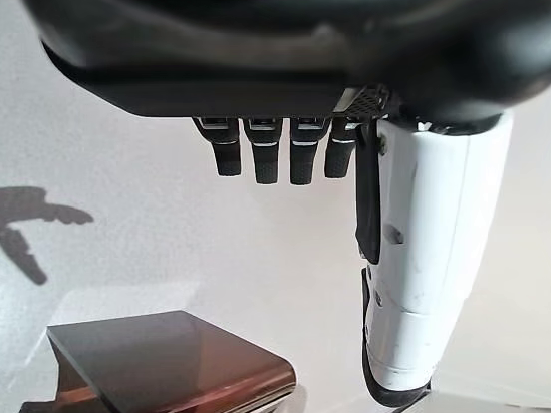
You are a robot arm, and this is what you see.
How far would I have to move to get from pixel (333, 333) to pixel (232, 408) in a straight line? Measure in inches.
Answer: It comes to 33.1 inches.
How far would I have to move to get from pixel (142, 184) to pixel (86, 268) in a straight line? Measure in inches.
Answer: It comes to 8.4 inches.
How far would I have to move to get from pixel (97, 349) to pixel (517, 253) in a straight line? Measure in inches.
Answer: It comes to 59.9 inches.
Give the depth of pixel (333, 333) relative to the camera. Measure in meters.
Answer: Its depth is about 1.190 meters.
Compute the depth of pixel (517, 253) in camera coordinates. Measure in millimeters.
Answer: That's 1314 millimeters.
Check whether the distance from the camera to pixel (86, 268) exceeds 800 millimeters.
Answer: nope
